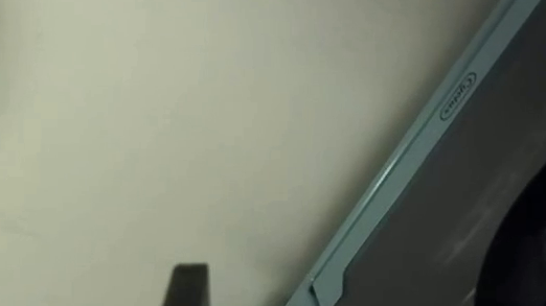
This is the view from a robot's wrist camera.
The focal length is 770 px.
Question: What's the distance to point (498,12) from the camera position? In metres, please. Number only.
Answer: 0.365

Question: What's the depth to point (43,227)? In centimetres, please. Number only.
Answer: 40.6

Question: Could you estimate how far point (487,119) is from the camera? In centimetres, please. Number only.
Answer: 41.4

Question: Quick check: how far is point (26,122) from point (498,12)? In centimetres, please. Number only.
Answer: 23.4

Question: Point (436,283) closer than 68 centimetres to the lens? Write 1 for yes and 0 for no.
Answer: 1

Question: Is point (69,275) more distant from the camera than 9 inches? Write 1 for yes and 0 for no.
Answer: 1

